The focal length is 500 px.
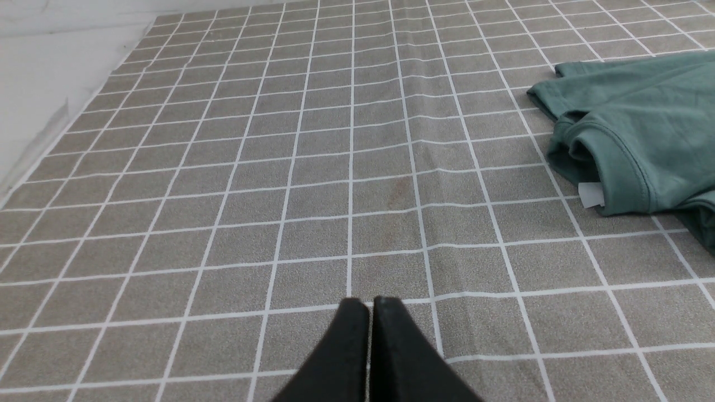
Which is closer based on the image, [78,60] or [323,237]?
[323,237]

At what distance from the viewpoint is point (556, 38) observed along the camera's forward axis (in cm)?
53.6

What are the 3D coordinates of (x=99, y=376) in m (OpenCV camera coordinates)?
(-0.141, 0.092, 0.274)

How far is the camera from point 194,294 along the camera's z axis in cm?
31.2

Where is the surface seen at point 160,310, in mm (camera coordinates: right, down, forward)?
(-120, 62, 305)

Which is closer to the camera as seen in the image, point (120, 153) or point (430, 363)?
point (430, 363)

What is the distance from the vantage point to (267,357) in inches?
10.71

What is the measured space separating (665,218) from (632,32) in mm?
298

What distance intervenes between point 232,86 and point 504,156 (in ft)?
0.98

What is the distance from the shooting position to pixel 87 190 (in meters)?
0.41

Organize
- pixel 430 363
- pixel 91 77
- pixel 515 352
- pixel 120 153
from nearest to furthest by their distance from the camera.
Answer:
pixel 430 363
pixel 515 352
pixel 120 153
pixel 91 77

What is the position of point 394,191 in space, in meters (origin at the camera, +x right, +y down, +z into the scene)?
(0.026, -0.011, 0.369)

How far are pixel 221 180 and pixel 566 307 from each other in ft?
0.88

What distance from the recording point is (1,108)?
0.57 m

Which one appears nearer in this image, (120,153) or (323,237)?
(323,237)

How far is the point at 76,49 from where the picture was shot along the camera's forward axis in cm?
68.4

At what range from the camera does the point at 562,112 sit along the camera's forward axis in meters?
0.41

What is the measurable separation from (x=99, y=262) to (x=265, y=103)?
0.736 feet

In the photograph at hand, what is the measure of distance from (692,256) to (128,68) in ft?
1.94

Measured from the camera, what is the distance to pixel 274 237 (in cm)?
34.4

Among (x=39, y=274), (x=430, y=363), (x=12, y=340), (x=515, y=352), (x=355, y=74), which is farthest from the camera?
(x=355, y=74)

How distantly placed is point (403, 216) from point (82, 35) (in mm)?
625

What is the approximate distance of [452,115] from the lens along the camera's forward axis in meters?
0.44
